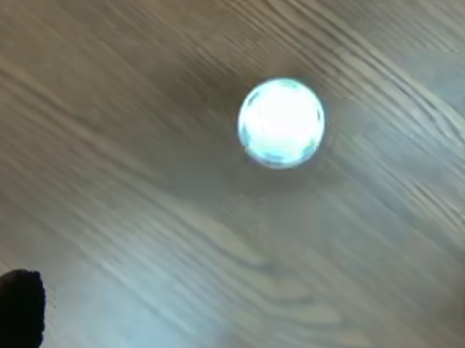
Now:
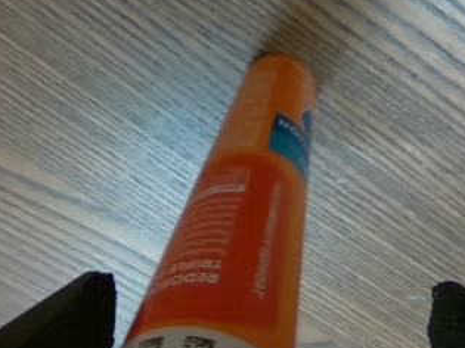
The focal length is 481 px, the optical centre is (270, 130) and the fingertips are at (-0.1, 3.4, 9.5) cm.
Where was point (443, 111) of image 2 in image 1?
[377, 120]
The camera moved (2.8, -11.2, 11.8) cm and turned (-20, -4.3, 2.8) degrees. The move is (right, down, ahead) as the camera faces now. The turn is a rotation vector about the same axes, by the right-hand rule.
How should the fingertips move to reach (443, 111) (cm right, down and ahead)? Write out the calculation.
Same point in image 1: (377, 120)
Lens distortion: small
Without the rotation = (377, 120) rotated by (20, 4.3, -2.8) degrees = (421, -66)
Disparity in y = -66 - 111 = -177 px
Pixels from centre = -66 - 130 = -196 px
Depth = (focal length * move down - pixels from centre * move ahead) / disparity = (481 * (-11.2) - (-196) * 11.8) / (-177) = (-5387.2 - (-2312.8)) / (-177) = -3074.4 / (-177) = 17.4 cm
Right of the camera = (x - centre x) * depth / focal length = (443 - 270) * 17.4 / 481 = 6.3 cm
Down from the camera = (y - centre y) * depth / focal length = (111 - 130) * 17.4 / 481 = -0.7 cm
From the fingertips = (right, down, depth) - fingertips = (6.3, -0.7, 17.4) - (-0.1, 3.4, 9.5) = (6.4, -4.1, 7.9) cm
Is that point where the fingertips would close? no
